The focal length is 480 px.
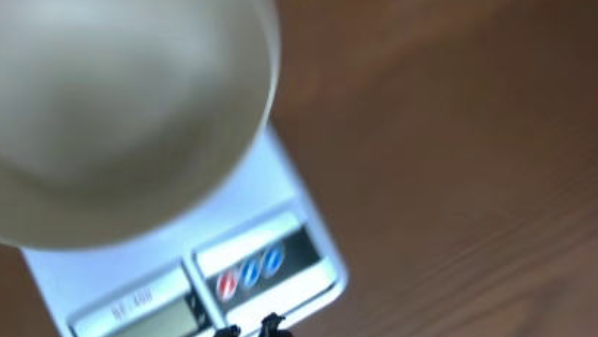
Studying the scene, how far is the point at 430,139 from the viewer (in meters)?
0.332

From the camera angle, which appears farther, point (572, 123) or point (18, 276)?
point (572, 123)

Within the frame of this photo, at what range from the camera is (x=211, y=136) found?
0.251m

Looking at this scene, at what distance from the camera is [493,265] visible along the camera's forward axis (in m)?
0.317

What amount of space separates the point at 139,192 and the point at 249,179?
64mm

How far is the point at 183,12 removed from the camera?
25.8 centimetres

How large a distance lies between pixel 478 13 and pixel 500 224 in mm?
156

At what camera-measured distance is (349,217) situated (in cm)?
30.6

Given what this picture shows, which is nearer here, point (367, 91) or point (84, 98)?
point (84, 98)

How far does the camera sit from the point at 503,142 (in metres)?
0.342

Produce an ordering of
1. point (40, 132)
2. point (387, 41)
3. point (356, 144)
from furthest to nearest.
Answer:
point (387, 41) > point (356, 144) > point (40, 132)

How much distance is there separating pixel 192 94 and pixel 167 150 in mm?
34

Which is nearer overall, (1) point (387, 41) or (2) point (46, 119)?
(2) point (46, 119)

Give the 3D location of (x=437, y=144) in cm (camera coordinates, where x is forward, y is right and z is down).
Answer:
(33.2, 9.2, -1.6)

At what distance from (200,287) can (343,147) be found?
130mm

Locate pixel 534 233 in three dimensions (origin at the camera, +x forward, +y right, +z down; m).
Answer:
(0.329, 0.155, 0.044)

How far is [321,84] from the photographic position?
32.6 cm

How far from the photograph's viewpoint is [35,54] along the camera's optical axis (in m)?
0.250

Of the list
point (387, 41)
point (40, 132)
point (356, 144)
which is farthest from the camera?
point (387, 41)

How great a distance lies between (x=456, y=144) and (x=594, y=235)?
0.112 meters

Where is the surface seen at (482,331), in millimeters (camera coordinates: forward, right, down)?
(304, 115, 103)

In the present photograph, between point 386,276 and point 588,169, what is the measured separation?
0.554 feet

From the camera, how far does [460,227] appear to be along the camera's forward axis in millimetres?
320
